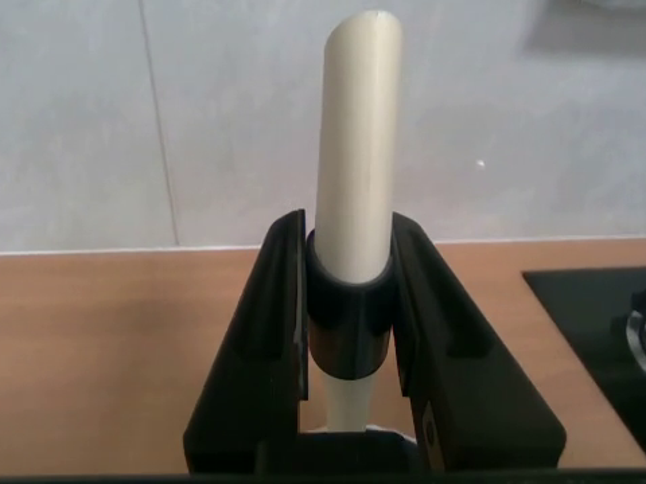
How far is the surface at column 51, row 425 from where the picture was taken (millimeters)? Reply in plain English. In camera coordinates, the surface at column 51, row 425 has a depth of 412 millimeters.
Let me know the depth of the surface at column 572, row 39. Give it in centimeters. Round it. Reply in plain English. The range from the camera to the surface at column 572, row 39 is 51 centimeters.
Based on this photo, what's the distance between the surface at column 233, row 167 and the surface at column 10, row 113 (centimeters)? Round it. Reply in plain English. The distance of the surface at column 233, row 167 from the surface at column 10, row 113 is about 26 centimeters.
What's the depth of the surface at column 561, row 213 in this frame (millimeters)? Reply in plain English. Measured from the camera, the surface at column 561, row 213 is 720 millimeters away.
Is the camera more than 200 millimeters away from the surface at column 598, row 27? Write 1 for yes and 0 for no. 1
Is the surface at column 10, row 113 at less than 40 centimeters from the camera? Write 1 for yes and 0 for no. 0
